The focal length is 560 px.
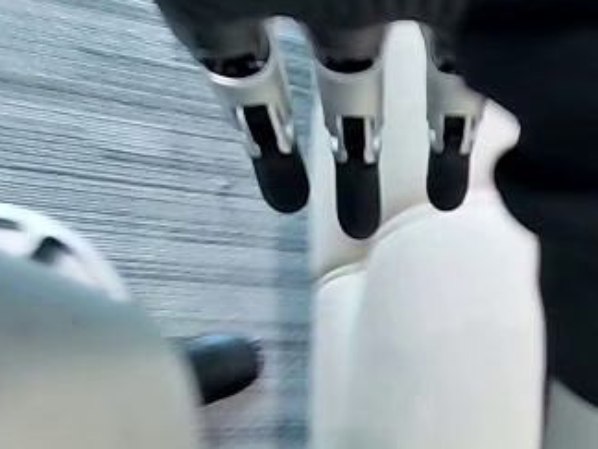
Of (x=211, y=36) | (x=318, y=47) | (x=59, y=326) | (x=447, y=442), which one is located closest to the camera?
(x=211, y=36)

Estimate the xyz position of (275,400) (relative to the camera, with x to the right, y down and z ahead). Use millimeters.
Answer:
(-26, 187, 594)

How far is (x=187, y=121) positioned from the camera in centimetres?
68.5

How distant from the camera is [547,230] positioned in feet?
0.187

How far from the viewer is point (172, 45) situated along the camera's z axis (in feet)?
2.336

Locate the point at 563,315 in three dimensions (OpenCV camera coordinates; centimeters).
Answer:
(3.0, 1.0, 5.8)

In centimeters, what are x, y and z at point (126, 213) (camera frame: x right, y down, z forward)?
(-17.3, -0.7, 63.6)

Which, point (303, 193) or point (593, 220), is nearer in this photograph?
point (593, 220)

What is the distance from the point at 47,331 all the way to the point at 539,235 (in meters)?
0.174

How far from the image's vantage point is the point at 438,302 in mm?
305

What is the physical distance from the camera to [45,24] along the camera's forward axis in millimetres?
692

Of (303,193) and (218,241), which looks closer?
(303,193)

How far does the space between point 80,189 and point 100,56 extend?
0.501ft

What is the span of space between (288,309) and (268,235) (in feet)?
0.286

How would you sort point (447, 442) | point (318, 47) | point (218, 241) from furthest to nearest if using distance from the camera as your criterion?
point (218, 241) > point (447, 442) > point (318, 47)

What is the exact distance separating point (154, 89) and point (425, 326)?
0.482m

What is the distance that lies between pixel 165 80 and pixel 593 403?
685 mm

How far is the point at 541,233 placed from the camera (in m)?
0.058

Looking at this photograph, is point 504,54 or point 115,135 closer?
point 504,54

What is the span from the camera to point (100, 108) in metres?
0.672

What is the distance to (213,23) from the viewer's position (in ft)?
0.310

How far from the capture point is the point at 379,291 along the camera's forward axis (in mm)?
380

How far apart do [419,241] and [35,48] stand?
20.28 inches
